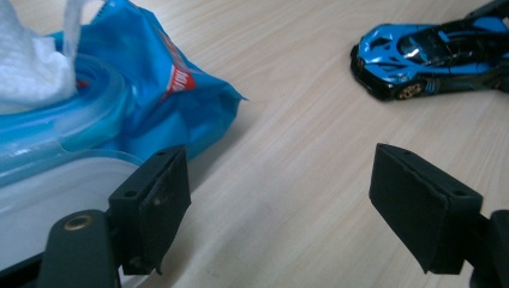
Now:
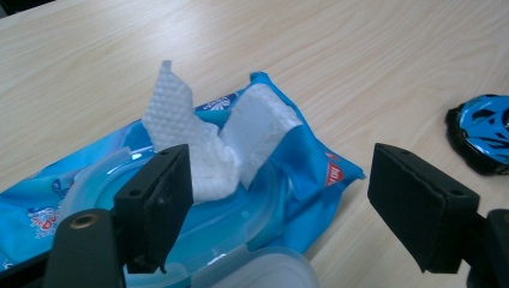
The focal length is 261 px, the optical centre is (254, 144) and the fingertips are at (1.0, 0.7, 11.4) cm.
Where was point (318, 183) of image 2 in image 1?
[160, 86]
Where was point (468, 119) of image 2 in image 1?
[366, 48]
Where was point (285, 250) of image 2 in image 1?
[119, 154]
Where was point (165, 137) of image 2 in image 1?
out of view
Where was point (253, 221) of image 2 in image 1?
[75, 121]
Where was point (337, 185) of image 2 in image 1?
[210, 105]
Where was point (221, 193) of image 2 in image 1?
[40, 95]
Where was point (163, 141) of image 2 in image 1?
out of view
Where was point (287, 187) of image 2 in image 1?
[130, 94]
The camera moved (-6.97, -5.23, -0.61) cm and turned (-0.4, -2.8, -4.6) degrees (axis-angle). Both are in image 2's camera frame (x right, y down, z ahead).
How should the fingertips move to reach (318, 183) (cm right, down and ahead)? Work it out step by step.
In image 1: (160, 86)
Lens distortion: small
With the camera's turn undone = (160, 86) rotated by (0.4, 2.8, 4.6) degrees = (179, 78)
Parallax in x = 179 - 318 = -139 px
Pixels from centre = 179 - 254 = -75 px
Depth = (focal length · move right - pixels from centre · move ahead) / parallax = (261 · (-6.97) - (-75) · (-0.61)) / (-139) = (-1819.17 - 45.75) / (-139) = -1864.92 / (-139) = 13.4 cm
Right of the camera = (x - centre x) · depth / focal length = (318 - 254) · 13.4 / 261 = 3.3 cm
Down from the camera = (y - centre y) · depth / focal length = (183 - 144) · 13.4 / 261 = 2.0 cm
Offset = (right, down, depth) - fingertips = (3.3, 2.0, 13.4) - (1.0, 0.7, 11.4) = (2.3, 1.3, 2.0) cm
Would the fingertips close on that exact spot? no
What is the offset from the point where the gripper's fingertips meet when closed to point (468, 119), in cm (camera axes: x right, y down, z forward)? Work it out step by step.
In image 1: (366, 48)
Lens distortion: small
With the camera's turn undone = (366, 48) rotated by (0.4, 2.8, 4.6) degrees = (389, 54)
Parallax in x = 389 - 468 = -79 px
Pixels from centre = 389 - 254 = 135 px
Depth = (focal length · move right - pixels from centre · move ahead) / parallax = (261 · (-6.97) - 135 · (-0.61)) / (-79) = (-1819.17 - (-82.35)) / (-79) = -1736.82 / (-79) = 22.0 cm
Right of the camera ≈ 18.2 cm
Down from the camera ≈ -2.1 cm
Offset = (right, down, depth) - fingertips = (18.2, -2.1, 22.0) - (1.0, 0.7, 11.4) = (17.2, -2.8, 10.6) cm
Would the fingertips close on that exact spot? no
